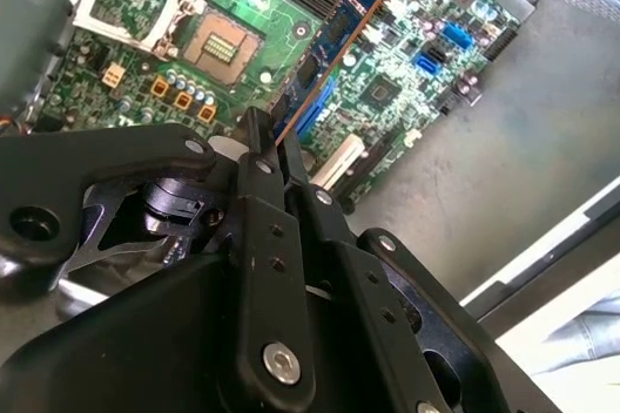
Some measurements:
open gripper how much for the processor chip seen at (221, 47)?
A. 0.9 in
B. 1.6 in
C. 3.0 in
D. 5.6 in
B
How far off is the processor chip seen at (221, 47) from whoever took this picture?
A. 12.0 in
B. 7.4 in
A
